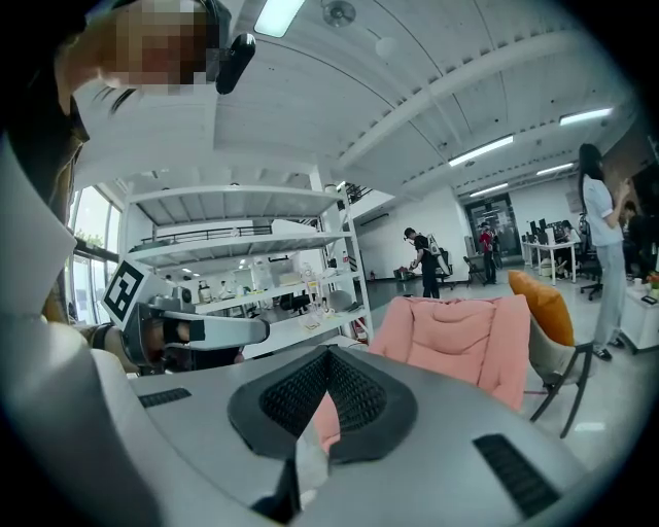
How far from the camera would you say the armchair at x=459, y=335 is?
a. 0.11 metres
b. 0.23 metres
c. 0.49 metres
c.
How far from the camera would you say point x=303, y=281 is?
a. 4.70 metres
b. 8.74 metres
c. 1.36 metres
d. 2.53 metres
c.
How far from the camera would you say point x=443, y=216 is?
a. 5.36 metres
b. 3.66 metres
b.
